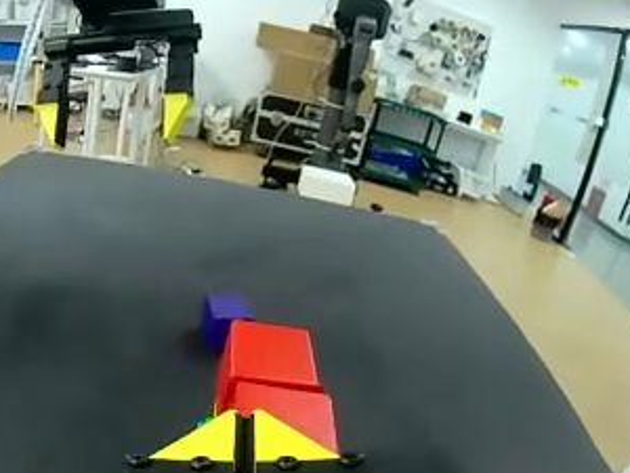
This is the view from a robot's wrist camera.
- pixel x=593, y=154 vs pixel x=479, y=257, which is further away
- The farther one is pixel x=593, y=154.
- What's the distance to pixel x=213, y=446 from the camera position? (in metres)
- The depth is 0.09 meters.
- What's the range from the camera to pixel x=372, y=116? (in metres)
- Looks like 3.80 meters.
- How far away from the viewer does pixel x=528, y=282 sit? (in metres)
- About 2.80 meters from the camera.
